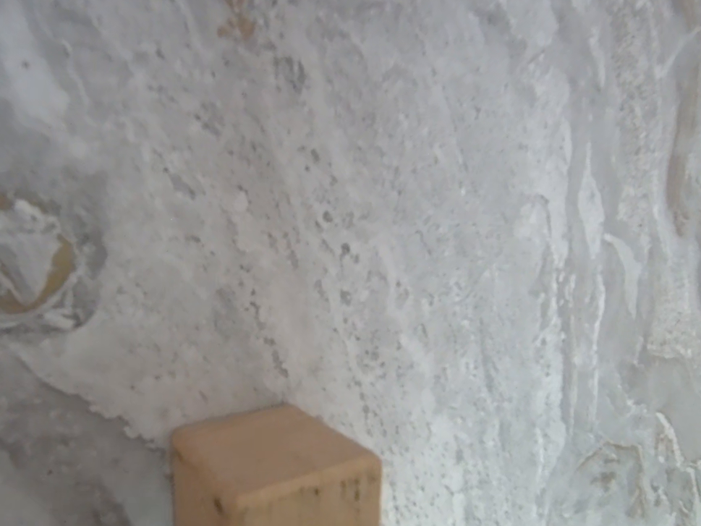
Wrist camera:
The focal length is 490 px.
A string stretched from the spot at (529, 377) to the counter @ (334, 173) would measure ninety-one millimetres.
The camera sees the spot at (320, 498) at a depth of seventy-four millimetres.
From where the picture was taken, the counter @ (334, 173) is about one hundred six millimetres away.
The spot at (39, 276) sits seventy-one millimetres from the camera.
